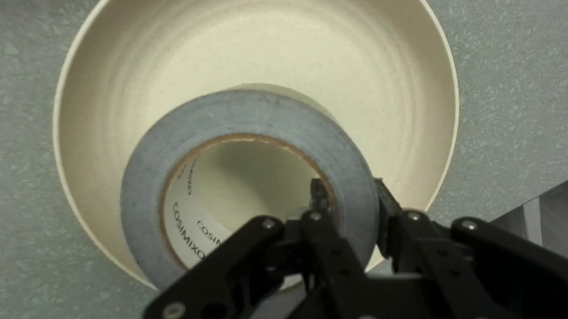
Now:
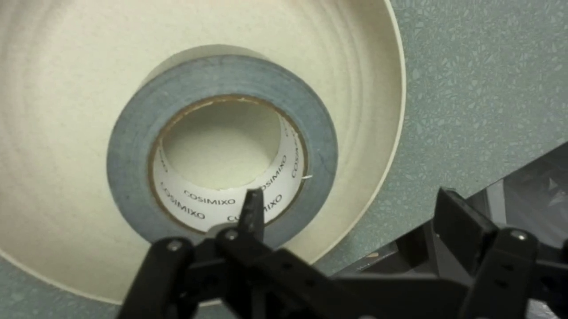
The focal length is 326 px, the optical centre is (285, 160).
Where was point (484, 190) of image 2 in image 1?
[521, 207]
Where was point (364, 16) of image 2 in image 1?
[422, 55]
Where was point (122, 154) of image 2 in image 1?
moved
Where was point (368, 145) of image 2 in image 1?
[419, 166]
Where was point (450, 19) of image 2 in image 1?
[495, 51]
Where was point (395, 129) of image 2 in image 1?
[446, 152]
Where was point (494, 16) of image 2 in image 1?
[535, 47]
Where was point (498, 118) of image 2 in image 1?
[537, 140]
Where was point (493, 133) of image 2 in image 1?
[532, 153]
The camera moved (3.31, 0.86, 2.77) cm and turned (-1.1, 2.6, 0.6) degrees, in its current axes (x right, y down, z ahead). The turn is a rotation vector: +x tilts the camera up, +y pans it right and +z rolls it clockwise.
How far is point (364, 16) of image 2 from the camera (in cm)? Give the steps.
Match in image 1: (422, 55)
Lens distortion: small
Without the rotation = (422, 55) rotated by (1.1, -2.6, -0.6) degrees = (405, 49)
Parallax in x = 405 - 364 = 41 px
Pixels from centre = 405 - 285 = 120 px
Depth = (focal length · move right - pixels from centre · move ahead) / parallax = (326 · 3.31 - 120 · 2.77) / 41 = (1079.06 - 332.4) / 41 = 746.66 / 41 = 18.2 cm
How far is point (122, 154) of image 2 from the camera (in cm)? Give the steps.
Match in image 1: it moved, so can't triangulate
Estimated depth ≈ 14.5 cm
